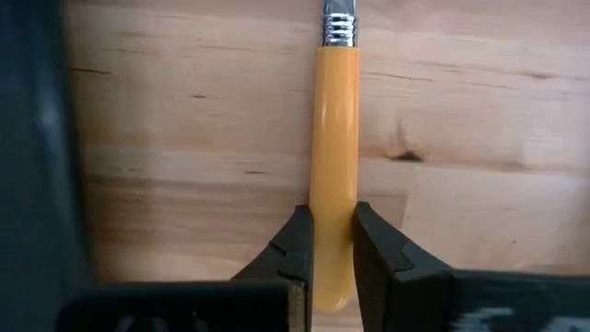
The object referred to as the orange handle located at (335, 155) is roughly 0.090 m long.
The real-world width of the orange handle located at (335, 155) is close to 0.016 m.
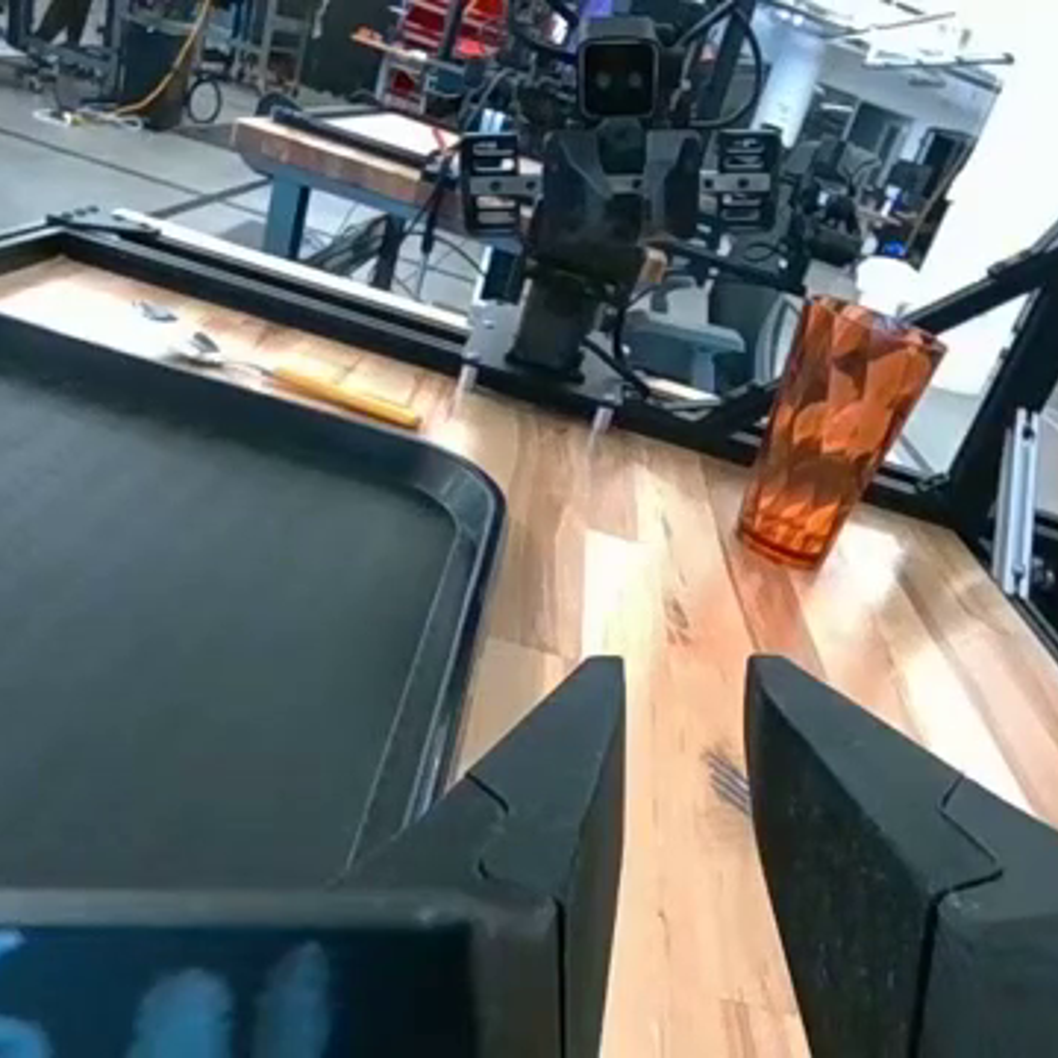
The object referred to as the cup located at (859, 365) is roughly 0.163 m long.
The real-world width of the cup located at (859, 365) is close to 0.073 m.
